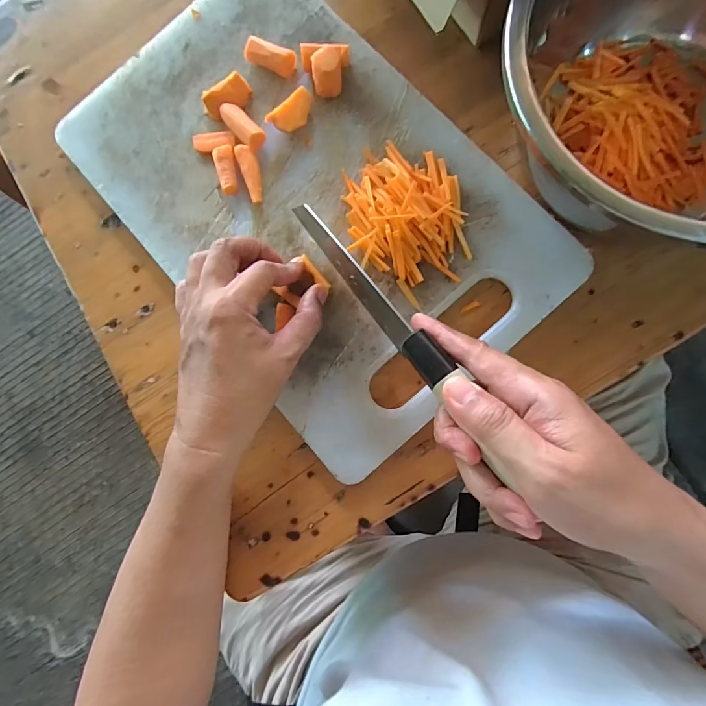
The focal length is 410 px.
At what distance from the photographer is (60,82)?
0.385m

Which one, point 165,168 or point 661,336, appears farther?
point 165,168

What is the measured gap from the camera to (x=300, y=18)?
1.162 ft

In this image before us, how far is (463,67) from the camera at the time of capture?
34.4 cm

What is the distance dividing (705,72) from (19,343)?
1.351 meters

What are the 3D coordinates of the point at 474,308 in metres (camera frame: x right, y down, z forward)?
(0.093, -0.034, 0.317)

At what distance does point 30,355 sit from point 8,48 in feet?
2.829

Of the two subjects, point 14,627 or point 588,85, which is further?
point 14,627

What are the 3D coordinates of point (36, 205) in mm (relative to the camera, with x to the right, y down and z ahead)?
(-284, -132, 369)

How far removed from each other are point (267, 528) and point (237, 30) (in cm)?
42.0

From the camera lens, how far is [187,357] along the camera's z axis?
271mm

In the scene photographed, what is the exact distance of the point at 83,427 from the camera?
99.3cm

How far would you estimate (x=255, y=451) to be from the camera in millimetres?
325

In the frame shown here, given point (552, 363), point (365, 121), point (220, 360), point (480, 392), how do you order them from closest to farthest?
1. point (480, 392)
2. point (220, 360)
3. point (552, 363)
4. point (365, 121)

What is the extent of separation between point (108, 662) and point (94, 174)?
371 mm

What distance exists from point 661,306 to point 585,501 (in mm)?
201

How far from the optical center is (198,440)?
25.4 centimetres

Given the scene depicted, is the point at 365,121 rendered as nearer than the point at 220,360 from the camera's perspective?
No

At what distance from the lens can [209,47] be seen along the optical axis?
1.182ft

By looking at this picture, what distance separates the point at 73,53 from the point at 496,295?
449 millimetres

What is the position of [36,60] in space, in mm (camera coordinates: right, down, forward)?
(-301, -278, 392)

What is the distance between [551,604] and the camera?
0.972 ft

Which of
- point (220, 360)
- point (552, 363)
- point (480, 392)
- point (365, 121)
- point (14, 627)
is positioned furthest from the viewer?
point (14, 627)
